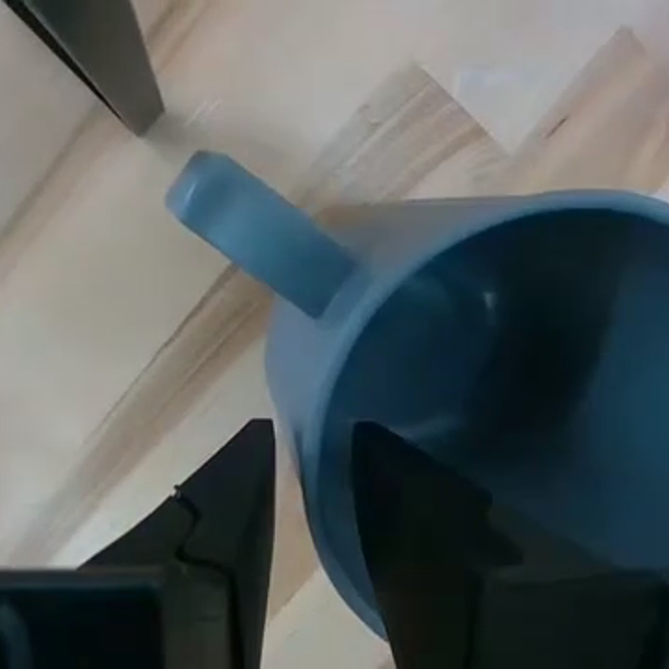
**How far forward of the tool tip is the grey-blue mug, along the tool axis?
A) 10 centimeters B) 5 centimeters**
B) 5 centimeters

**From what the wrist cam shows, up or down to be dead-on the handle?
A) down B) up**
B) up

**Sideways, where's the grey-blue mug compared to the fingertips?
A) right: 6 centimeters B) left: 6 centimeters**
A) right: 6 centimeters

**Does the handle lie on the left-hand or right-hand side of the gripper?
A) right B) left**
B) left

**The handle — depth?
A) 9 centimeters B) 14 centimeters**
A) 9 centimeters

